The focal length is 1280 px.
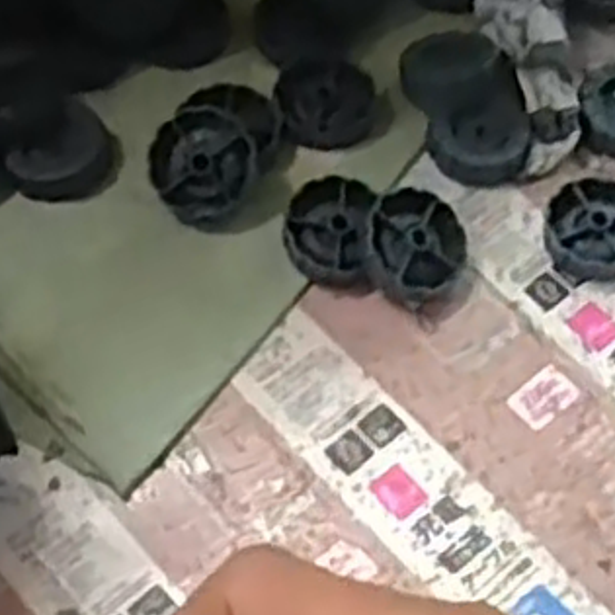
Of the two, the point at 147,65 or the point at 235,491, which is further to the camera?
the point at 147,65

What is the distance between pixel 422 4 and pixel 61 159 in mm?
160

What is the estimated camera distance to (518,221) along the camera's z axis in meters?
0.48

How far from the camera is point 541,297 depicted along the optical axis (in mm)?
459

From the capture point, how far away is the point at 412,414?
437 millimetres

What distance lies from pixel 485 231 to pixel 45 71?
0.574ft

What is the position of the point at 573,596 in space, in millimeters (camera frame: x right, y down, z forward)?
(84, 92, 400)

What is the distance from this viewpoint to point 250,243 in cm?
47.1

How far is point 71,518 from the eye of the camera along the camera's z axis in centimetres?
42.0

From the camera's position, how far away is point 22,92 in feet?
1.60

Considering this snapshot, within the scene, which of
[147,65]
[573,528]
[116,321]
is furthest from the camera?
[147,65]

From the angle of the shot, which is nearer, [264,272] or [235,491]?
[235,491]

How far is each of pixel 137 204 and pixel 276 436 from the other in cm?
10.7

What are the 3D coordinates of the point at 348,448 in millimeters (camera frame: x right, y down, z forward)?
(14, 47, 431)

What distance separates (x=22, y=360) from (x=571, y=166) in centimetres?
21.5

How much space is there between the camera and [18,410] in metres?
0.44

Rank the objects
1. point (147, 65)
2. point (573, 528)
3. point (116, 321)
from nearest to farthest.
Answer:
point (573, 528)
point (116, 321)
point (147, 65)

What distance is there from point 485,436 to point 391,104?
0.475ft

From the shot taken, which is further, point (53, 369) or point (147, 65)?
point (147, 65)

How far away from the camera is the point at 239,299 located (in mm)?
462

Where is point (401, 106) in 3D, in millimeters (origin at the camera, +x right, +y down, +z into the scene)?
(37, -79, 502)

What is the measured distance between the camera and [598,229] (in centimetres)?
45.9

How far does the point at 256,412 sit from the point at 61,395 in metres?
0.07
